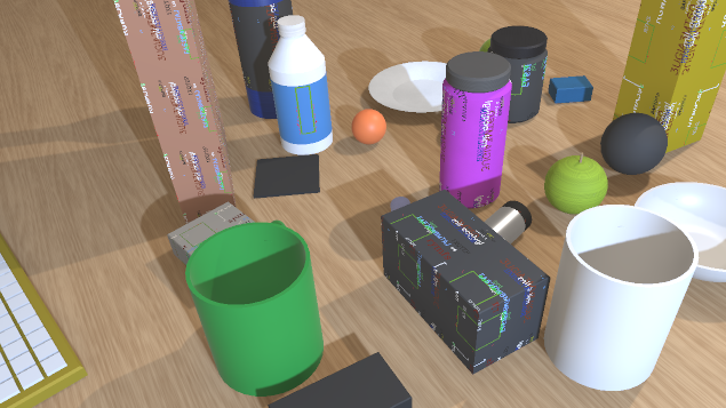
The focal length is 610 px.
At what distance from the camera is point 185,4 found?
52.5cm

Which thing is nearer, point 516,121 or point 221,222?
point 221,222

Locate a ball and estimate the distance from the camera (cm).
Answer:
(633, 143), 63.6 cm

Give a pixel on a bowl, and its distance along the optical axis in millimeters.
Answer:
[721,229], 589 millimeters

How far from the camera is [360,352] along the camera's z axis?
0.504 metres

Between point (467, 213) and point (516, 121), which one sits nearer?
point (467, 213)

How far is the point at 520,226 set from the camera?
0.586 m

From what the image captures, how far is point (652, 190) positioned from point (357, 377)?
35.1cm

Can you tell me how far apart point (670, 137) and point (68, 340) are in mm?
660

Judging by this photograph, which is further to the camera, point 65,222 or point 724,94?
point 724,94

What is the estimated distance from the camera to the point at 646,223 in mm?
457

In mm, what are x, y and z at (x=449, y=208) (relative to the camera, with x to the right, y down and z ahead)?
(76, 4, 532)

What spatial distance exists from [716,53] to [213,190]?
54.5 centimetres

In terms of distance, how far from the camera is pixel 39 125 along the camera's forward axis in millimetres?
845

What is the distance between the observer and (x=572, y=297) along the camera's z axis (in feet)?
1.423

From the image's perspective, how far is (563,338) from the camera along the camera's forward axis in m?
0.461

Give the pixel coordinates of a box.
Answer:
[685,40]

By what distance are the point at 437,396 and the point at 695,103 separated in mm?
456

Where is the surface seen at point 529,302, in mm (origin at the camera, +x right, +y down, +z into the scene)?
(128, 76, 465)

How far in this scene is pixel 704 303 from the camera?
526 mm
